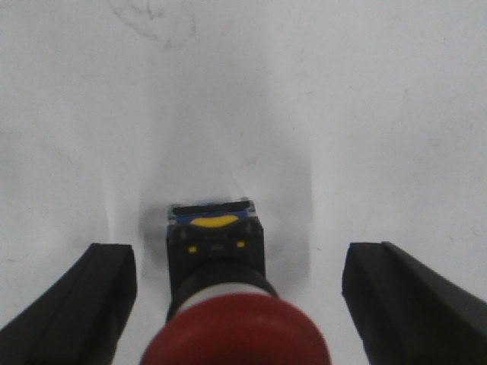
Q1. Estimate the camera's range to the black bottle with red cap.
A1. approx. 8.0 centimetres

